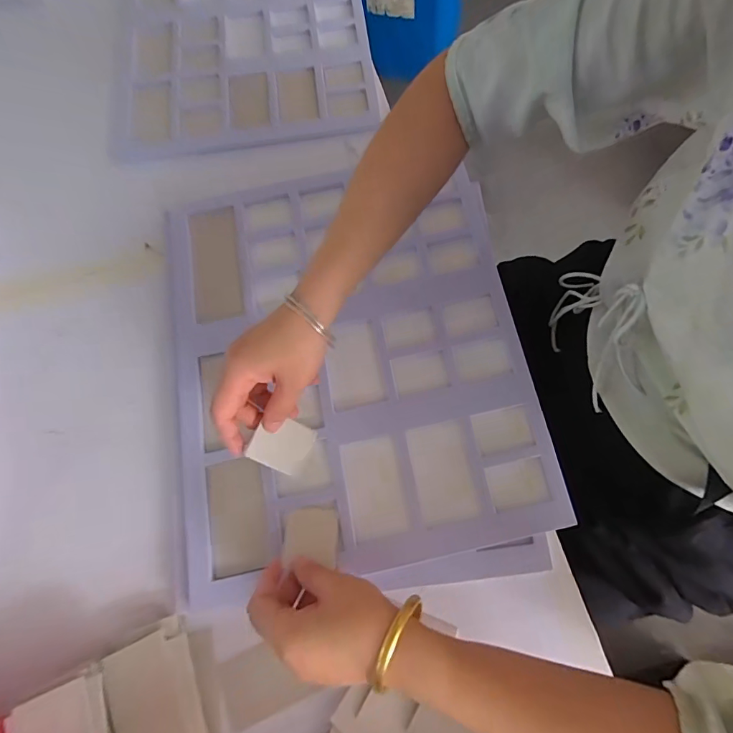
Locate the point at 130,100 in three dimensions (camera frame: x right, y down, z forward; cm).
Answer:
(-32.0, -36.9, 61.1)

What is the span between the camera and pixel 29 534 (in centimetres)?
47.6

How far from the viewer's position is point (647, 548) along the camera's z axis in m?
0.431

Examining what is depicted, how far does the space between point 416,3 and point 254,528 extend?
1.451m

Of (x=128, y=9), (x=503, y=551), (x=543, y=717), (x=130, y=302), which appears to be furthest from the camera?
(x=128, y=9)

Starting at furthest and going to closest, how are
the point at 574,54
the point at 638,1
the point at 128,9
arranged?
the point at 128,9 > the point at 574,54 > the point at 638,1

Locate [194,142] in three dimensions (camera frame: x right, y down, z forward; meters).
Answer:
(-0.218, -0.292, 0.569)

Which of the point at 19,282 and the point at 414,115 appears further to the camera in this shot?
the point at 19,282

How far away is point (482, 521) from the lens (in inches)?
16.05

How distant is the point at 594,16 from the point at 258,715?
58.0 centimetres

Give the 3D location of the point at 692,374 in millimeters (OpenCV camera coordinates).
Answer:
(223, 5, 279)

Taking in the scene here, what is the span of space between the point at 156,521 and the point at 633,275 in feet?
1.693

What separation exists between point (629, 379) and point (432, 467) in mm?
197

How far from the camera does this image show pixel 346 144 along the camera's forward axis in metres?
0.559

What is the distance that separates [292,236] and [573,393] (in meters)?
0.359

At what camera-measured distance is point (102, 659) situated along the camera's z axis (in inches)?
16.93

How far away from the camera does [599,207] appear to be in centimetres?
52.6

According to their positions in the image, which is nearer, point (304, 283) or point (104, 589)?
point (304, 283)

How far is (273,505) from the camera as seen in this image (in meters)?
0.430

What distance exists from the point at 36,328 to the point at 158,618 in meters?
0.339

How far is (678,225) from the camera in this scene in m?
0.240

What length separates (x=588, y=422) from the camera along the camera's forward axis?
0.457 metres

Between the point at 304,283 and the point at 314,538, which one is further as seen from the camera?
the point at 314,538
